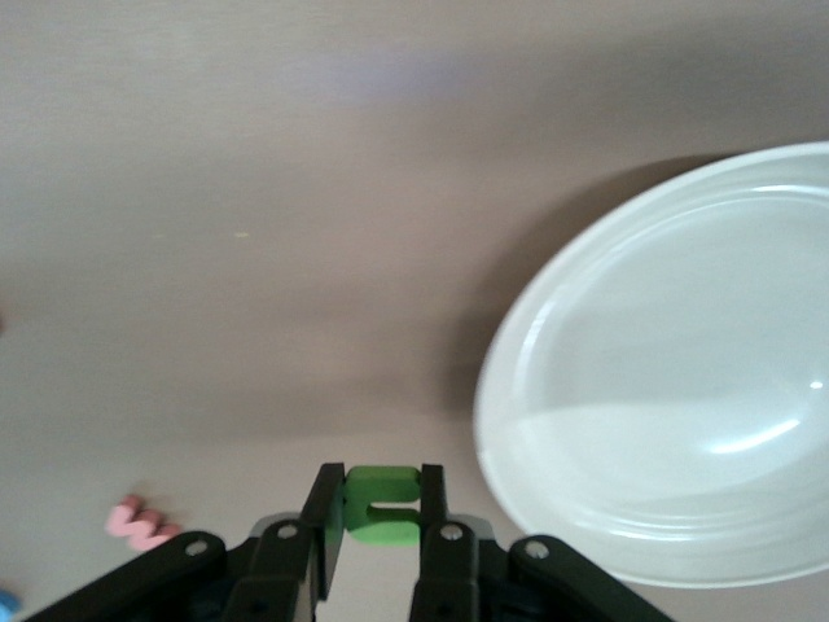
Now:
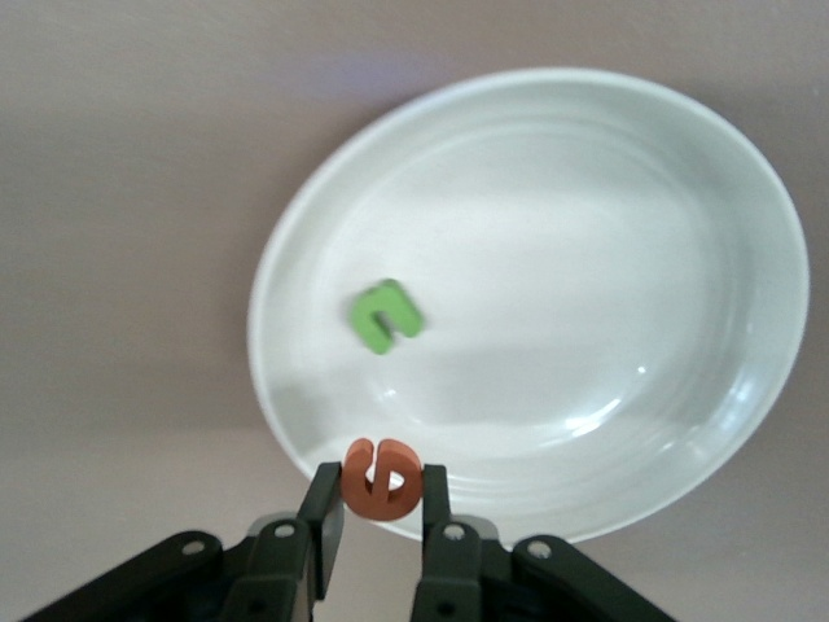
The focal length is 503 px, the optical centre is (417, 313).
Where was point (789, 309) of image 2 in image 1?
out of view
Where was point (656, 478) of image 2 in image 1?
out of view
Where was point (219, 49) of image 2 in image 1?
[437, 157]
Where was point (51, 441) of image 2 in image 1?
[278, 501]
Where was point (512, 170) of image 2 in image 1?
[721, 228]
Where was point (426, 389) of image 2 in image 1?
[627, 434]
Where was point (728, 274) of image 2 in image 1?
out of view
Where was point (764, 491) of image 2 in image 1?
out of view
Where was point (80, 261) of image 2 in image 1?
[309, 349]
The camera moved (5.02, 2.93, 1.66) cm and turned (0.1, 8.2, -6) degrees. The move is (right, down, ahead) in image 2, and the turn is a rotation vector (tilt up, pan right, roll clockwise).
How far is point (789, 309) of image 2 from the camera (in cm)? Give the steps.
Match in image 1: out of view, so can't triangulate
Depth by eye ≈ 17.7 cm
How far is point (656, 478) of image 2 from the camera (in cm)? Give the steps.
Match in image 1: out of view, so can't triangulate
Depth by eye ≈ 22.3 cm
